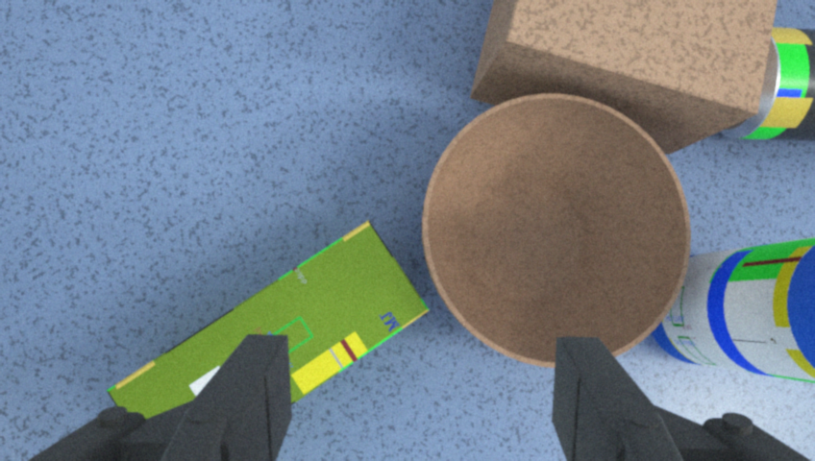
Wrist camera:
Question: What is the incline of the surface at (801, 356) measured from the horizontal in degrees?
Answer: 89°.

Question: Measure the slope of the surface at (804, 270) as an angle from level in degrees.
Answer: 90°.

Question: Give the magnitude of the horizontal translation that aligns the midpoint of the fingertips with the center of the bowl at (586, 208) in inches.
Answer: 3 inches.

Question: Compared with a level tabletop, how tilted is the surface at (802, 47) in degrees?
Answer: 18°.

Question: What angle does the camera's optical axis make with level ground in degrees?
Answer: 81°.

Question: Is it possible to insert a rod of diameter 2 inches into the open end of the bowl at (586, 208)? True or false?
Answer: True.

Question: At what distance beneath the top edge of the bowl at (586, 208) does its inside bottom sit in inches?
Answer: 2 inches.

